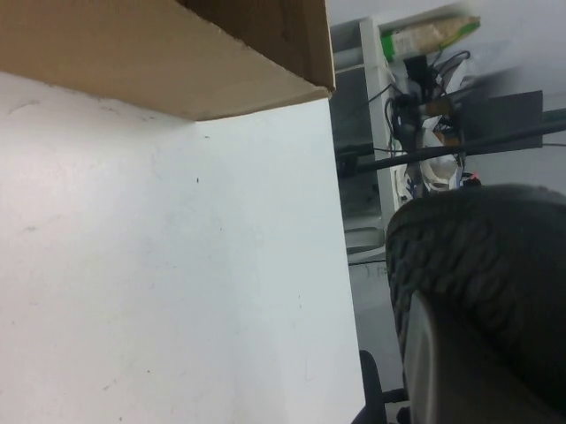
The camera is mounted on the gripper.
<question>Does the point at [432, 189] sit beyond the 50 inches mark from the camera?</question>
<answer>Yes</answer>
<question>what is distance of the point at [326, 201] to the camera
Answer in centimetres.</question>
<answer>Approximately 77.9 centimetres</answer>
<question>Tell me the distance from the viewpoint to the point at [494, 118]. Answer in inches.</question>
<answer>Approximately 74.5 inches</answer>
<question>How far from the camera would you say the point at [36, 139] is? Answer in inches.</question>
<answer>Approximately 12.0 inches</answer>
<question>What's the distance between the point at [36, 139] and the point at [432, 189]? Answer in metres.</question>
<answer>Approximately 1.495 metres</answer>
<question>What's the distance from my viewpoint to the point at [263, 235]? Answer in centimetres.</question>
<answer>Approximately 56.8 centimetres</answer>
